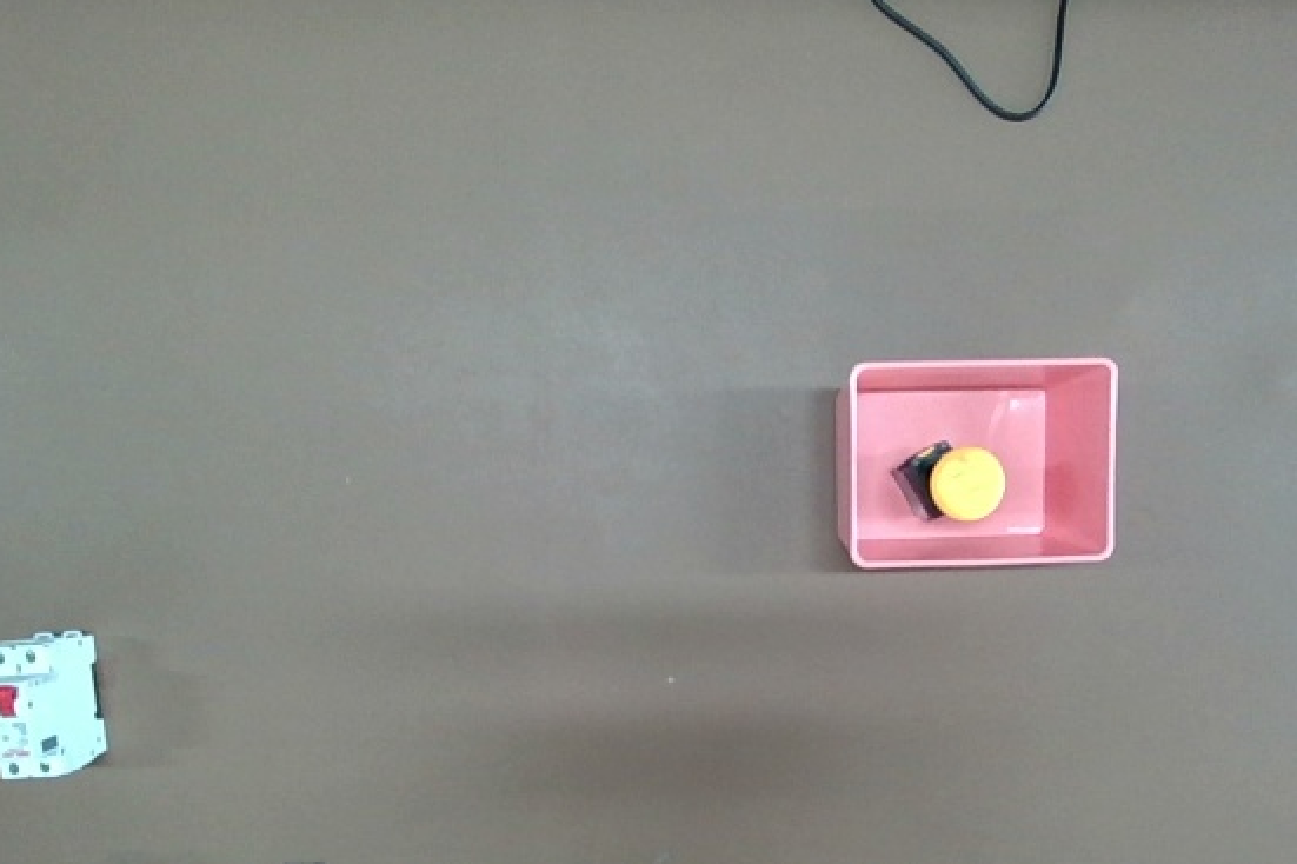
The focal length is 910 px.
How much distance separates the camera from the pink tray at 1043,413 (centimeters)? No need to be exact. Around 55 cm.
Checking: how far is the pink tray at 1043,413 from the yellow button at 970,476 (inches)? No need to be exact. About 4 in.
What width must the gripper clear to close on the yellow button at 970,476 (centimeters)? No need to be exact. The yellow button at 970,476: about 4 cm.
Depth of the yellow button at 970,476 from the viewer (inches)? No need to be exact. It's about 19 in away.
